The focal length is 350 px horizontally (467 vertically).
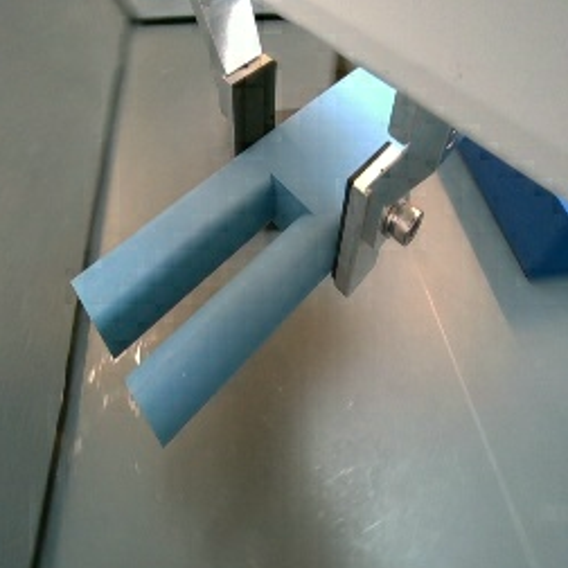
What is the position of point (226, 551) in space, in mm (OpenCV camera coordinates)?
(-30, 104, 179)

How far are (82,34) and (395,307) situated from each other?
0.37m

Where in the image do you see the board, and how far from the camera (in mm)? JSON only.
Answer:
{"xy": [524, 213], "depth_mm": 275}

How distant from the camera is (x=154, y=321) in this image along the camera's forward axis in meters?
0.13

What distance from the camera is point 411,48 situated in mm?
65

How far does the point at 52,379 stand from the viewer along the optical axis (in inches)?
8.01

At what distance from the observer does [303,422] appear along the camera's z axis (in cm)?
21.4

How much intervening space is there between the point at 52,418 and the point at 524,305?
32.1 cm

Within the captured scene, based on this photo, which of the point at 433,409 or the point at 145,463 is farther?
the point at 433,409

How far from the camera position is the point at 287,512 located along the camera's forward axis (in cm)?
19.0

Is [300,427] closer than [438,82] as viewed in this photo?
No

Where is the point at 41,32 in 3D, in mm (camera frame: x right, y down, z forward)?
(-219, -171, 313)

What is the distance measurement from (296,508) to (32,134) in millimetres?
275

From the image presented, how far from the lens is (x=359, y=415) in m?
0.22

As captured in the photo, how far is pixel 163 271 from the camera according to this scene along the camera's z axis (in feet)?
0.40

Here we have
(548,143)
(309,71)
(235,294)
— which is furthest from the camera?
(309,71)

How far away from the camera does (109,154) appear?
1.064 feet

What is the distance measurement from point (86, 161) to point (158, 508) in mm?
222
